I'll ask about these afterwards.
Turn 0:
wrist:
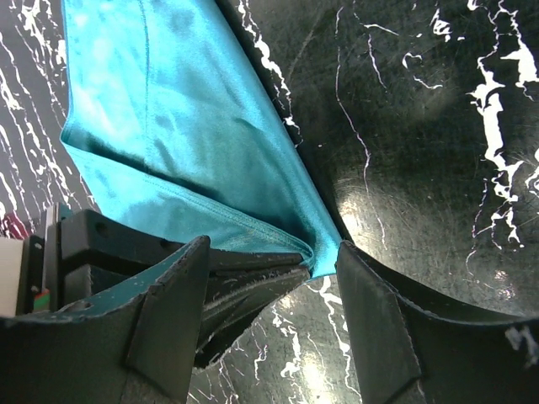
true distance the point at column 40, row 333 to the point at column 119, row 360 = 0.026 m
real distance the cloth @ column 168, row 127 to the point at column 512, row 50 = 0.209 m
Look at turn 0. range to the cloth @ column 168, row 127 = 0.245 m
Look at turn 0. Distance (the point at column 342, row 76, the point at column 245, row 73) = 0.058 m
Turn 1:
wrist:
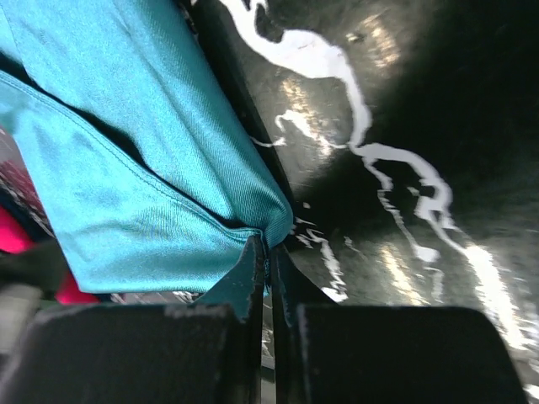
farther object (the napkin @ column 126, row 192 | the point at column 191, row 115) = the napkin @ column 126, row 192
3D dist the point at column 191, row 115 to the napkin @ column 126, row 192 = 0.088 m
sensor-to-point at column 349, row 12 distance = 0.075 m
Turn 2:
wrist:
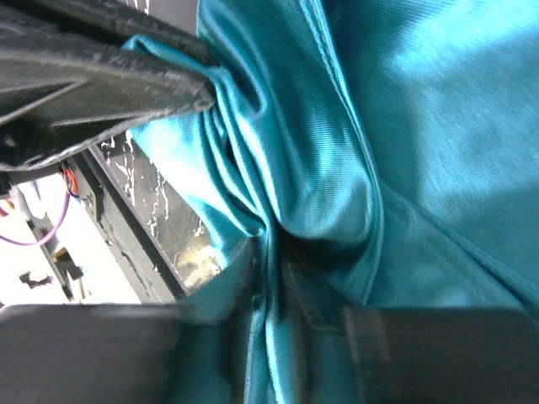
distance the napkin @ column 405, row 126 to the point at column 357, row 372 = 0.077 m
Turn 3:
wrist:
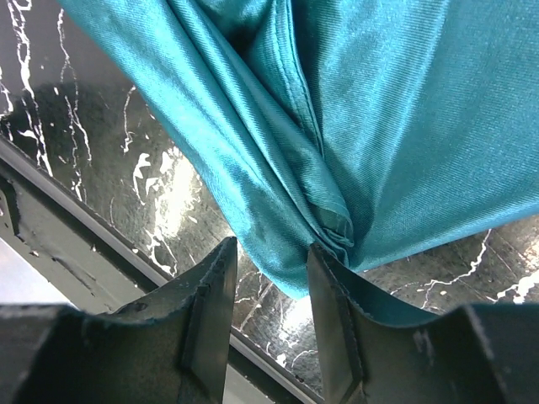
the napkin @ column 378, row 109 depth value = 0.116 m
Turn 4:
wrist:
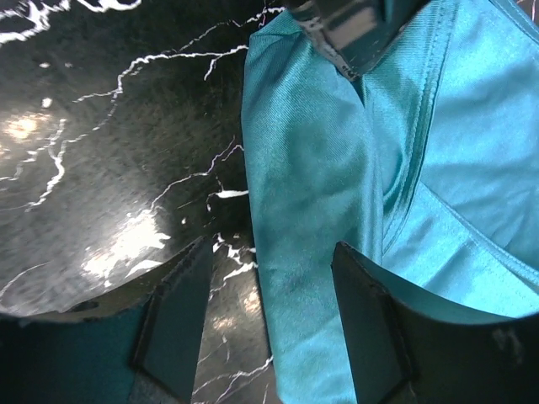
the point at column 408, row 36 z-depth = 0.157 m
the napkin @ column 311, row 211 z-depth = 0.158 m
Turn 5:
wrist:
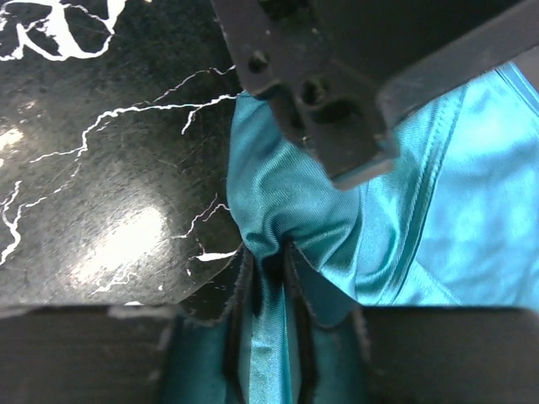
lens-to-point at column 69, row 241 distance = 0.135 m
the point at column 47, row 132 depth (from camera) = 0.124 m
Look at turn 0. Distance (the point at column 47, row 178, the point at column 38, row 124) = 0.062 m
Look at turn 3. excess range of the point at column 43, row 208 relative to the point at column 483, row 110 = 0.189 m
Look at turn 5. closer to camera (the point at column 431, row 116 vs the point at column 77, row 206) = the point at column 77, row 206
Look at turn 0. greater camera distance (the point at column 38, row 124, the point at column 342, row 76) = the point at column 38, row 124
